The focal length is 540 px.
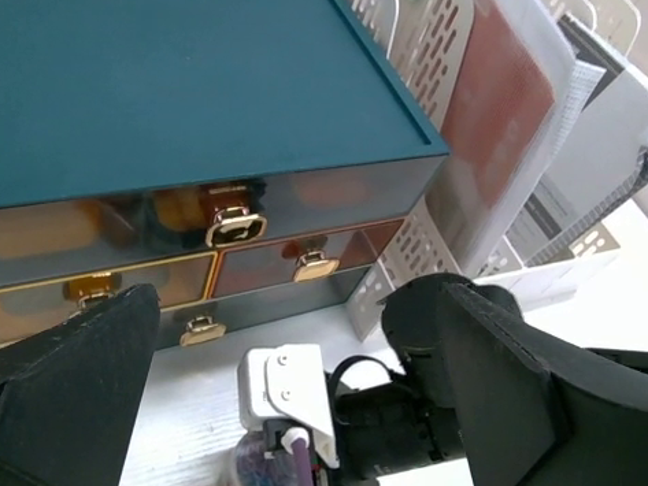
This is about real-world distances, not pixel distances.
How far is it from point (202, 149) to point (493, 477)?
25.8 centimetres

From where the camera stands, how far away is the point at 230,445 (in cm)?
45.1

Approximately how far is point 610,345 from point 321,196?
0.475 m

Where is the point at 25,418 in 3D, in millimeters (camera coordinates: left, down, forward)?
(46, 27, 81)

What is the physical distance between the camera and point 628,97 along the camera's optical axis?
50.5 centimetres

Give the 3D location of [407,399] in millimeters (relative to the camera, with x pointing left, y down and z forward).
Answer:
(-52, 97, 334)

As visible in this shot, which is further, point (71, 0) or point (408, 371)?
point (71, 0)

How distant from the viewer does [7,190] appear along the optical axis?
10.27 inches

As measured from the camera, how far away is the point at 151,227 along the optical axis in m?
0.320

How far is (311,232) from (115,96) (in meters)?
0.165

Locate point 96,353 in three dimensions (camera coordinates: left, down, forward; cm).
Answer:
(4.6, 2.2, 10.8)

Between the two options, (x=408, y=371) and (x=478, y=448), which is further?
(x=408, y=371)

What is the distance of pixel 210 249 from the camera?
1.207 ft

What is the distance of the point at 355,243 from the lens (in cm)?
45.2

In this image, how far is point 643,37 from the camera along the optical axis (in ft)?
2.652

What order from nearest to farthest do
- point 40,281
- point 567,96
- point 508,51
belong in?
point 40,281
point 567,96
point 508,51

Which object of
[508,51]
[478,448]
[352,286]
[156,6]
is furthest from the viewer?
[352,286]

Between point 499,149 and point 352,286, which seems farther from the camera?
point 352,286

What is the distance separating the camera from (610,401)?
66mm

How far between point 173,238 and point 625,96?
43.9cm

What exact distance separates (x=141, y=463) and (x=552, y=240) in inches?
18.39

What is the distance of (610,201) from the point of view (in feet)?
1.756

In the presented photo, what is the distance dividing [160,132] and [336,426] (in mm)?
212
